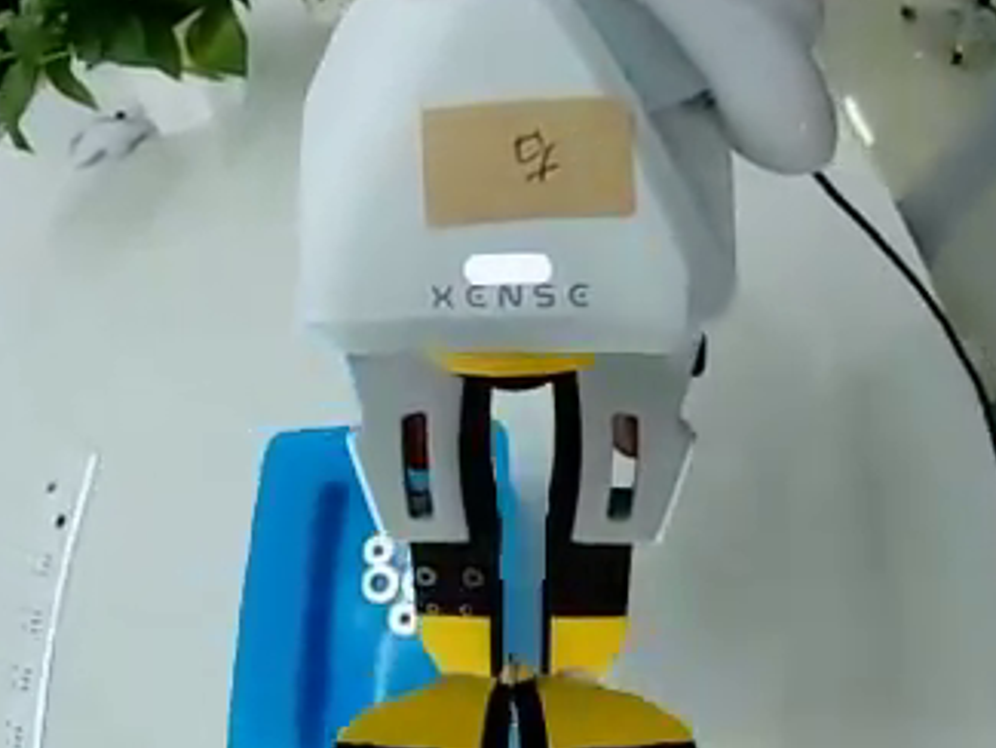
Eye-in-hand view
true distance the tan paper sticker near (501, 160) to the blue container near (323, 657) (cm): 28.9
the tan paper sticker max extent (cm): 2.5
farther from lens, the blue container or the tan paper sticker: blue container
